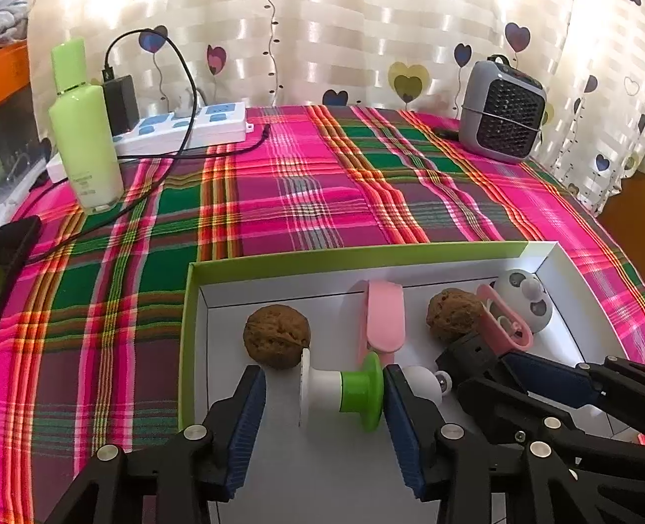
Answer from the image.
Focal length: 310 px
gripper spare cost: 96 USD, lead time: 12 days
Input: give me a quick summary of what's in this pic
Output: Black robot grippers reach over an open box holding two walnuts, pink items and a green and white object, on a plaid tablecloth with a green bottle, a power strip and a small grey device in front of a curtain.
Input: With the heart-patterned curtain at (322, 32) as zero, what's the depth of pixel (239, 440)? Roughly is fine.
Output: Around -28 centimeters
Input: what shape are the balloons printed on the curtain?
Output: heart-shaped
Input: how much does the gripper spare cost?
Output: The gripper spare costs 96 USD.
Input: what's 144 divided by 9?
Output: 16
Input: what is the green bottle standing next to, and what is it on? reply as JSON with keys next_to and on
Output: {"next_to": "white power strip", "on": "plaid tablecloth"}
